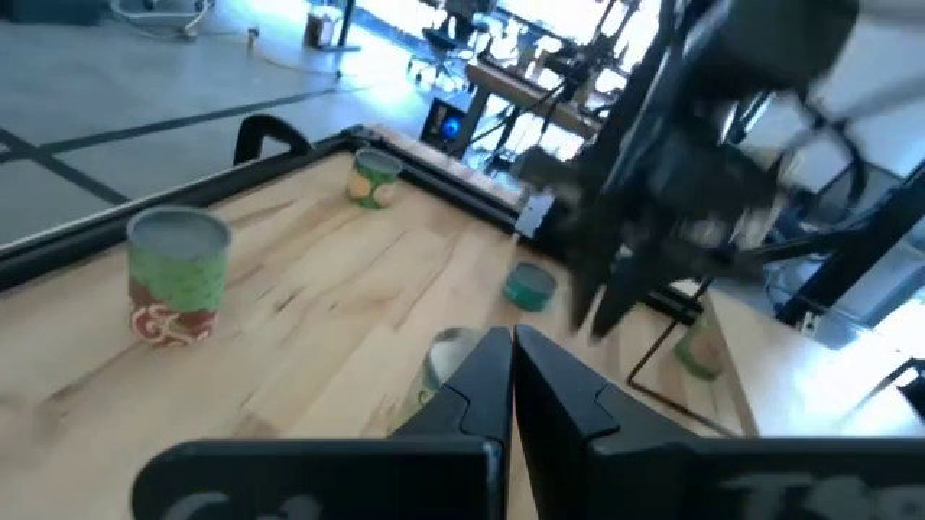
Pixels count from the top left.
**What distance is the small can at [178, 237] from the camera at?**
33.3 cm

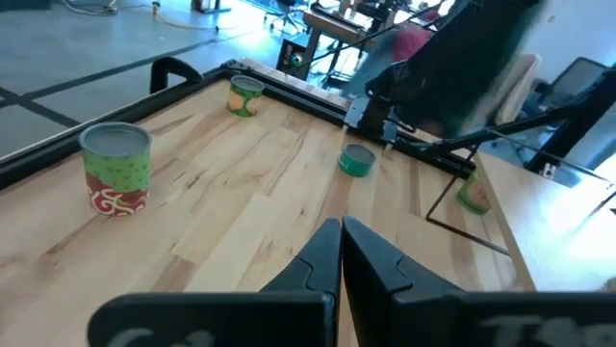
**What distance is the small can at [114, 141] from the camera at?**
33.1 cm

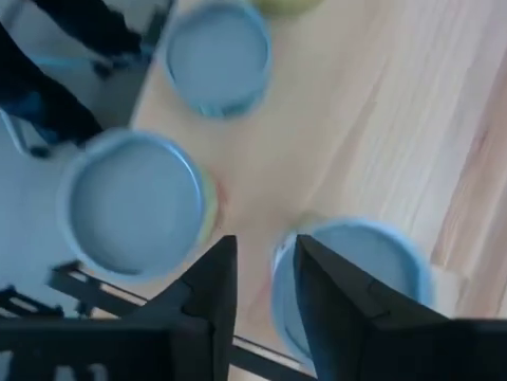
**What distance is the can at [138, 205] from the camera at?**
15.2 cm

